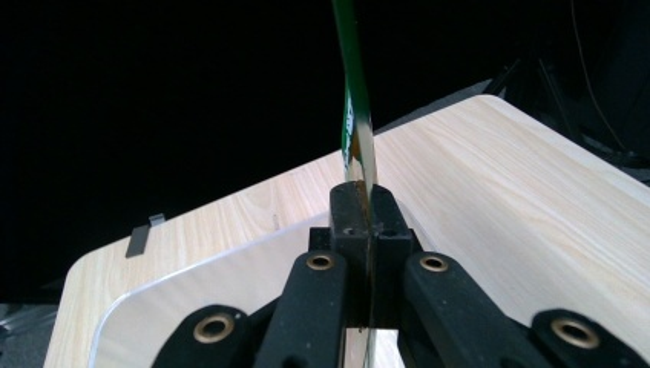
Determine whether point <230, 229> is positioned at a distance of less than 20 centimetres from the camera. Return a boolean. false
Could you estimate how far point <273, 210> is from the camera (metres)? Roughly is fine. 0.40 metres
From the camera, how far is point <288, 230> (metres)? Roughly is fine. 0.26 metres
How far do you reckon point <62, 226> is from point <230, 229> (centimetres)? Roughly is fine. 82 centimetres
